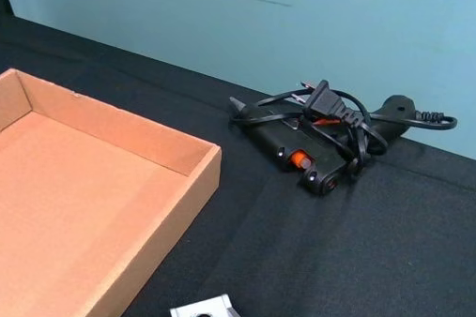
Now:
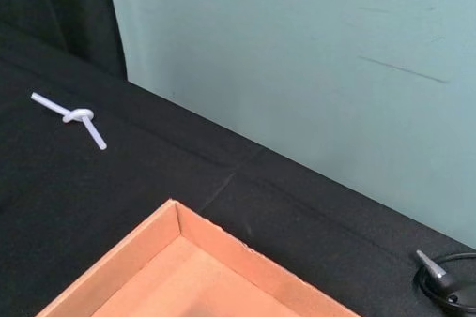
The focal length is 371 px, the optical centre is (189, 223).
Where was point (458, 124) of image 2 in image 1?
[307, 43]
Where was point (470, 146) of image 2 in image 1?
[320, 63]
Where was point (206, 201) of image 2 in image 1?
hidden
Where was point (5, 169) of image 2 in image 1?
out of view
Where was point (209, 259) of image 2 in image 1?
[56, 124]
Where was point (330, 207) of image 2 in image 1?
[167, 81]
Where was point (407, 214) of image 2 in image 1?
hidden
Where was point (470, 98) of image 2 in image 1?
[309, 16]
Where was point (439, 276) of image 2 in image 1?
[242, 107]
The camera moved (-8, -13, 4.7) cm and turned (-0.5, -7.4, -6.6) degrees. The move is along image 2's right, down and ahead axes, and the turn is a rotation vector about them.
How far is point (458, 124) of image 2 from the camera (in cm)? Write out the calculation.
In image 1: (307, 43)
Lens distortion: small
Without the rotation = (307, 43) rotated by (0.5, 7.4, 6.6) degrees = (385, 47)
Disparity in y = 47 − 124 = -77 px
Pixels from centre = 47 − 223 = -176 px
Depth = (focal length × move down − pixels from centre × move ahead) ÷ disparity = (371 × (-13) − (-176) × 4.7) ÷ (-77) = (-4823 − (-827.2)) ÷ (-77) = -3995.8 ÷ (-77) = 51.9 cm
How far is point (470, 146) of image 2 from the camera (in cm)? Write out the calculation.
In image 1: (320, 63)
Lens distortion: small
Without the rotation = (320, 63) rotated by (0.5, 7.4, 6.6) degrees = (397, 69)
Disparity in y = 69 − 146 = -77 px
Pixels from centre = 69 − 223 = -154 px
Depth = (focal length × move down − pixels from centre × move ahead) ÷ disparity = (371 × (-13) − (-154) × 4.7) ÷ (-77) = (-4823 − (-723.8)) ÷ (-77) = -4099.2 ÷ (-77) = 53.2 cm
